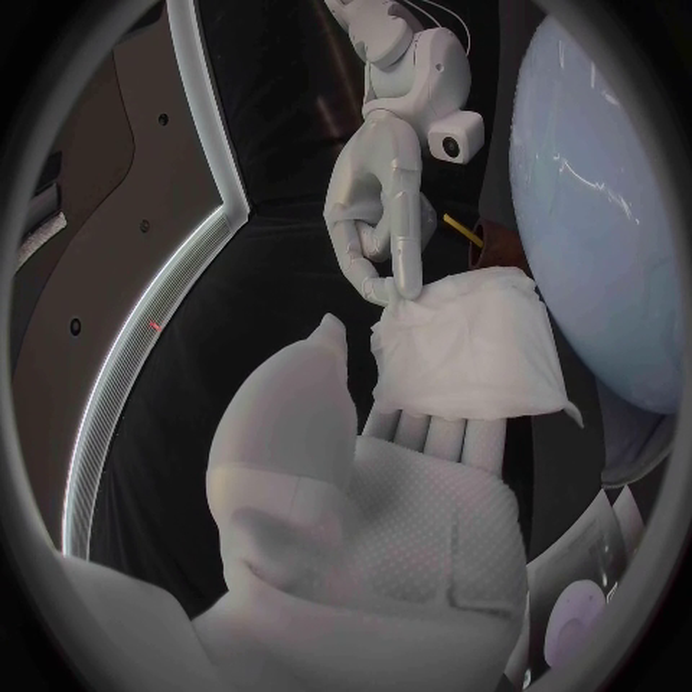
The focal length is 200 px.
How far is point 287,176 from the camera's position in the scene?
106.7 centimetres

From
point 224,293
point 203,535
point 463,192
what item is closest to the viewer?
point 203,535

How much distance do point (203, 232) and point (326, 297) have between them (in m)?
1.053

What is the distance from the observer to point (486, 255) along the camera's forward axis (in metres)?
0.258

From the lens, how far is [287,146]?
92.3 cm

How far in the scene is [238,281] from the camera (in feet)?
3.231

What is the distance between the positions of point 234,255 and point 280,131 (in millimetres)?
694

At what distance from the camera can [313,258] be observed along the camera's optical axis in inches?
36.31

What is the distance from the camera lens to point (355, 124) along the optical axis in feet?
2.463

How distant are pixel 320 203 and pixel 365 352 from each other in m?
0.900

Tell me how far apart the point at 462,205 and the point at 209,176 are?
153.4 centimetres

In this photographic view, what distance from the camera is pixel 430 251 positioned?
0.759 metres

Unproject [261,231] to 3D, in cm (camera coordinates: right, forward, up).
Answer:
(-59.1, 118.0, 63.1)

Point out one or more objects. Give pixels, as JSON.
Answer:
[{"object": "balloon", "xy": [606, 216]}, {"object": "sheet face mask", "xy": [469, 353]}]

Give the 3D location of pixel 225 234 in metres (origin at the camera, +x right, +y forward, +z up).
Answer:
(-0.910, 1.205, 0.671)

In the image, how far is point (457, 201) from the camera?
0.760 meters

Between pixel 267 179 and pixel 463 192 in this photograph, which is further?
pixel 267 179

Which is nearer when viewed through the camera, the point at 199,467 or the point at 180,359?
the point at 199,467
